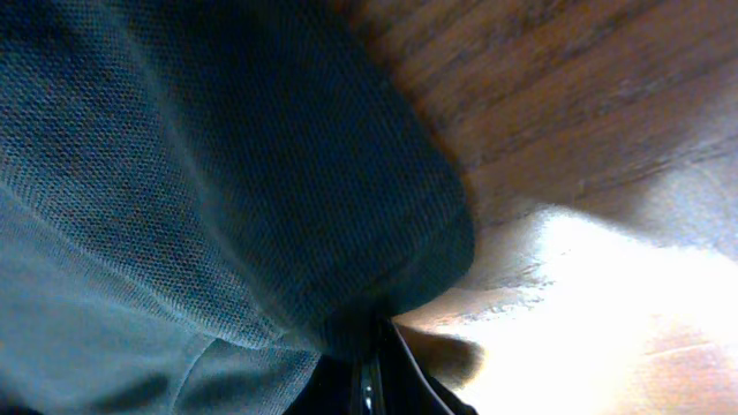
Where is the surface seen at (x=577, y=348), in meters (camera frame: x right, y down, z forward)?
(0.043, 0.029, 0.076)

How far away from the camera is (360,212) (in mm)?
66

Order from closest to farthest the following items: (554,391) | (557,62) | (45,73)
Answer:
(557,62) → (45,73) → (554,391)

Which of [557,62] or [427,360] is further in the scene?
[427,360]

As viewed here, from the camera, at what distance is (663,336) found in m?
0.067

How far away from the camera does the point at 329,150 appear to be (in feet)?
0.203

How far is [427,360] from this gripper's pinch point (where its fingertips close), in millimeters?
17

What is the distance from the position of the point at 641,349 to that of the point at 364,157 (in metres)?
0.064

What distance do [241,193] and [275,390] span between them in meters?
0.078

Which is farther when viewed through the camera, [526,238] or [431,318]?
[431,318]

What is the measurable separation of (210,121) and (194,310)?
0.050 m

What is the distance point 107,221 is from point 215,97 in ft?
0.151

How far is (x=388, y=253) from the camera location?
6.8 cm

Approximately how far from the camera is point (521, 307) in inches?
2.90

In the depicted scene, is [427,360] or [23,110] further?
[427,360]

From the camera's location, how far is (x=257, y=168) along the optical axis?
6.6 centimetres

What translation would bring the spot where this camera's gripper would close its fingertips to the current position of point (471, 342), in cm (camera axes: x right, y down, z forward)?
(2.4, -0.3, -0.9)

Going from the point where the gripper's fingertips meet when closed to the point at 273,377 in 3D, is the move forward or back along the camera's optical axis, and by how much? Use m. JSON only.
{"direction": "forward", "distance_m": 0.021}

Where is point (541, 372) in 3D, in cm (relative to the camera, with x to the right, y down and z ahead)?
(4.0, 3.8, 8.4)

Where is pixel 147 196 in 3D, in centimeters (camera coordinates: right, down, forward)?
(-4.8, -0.2, 8.2)

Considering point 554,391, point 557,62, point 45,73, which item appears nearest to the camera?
point 557,62

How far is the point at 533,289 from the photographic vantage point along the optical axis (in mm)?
70

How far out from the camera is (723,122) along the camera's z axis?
4.4 cm

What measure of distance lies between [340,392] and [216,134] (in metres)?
0.052

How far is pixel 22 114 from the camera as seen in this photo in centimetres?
7.0

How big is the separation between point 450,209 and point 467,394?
6.5 cm

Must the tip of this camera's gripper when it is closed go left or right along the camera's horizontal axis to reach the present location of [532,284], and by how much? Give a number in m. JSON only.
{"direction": "right", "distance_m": 0.031}
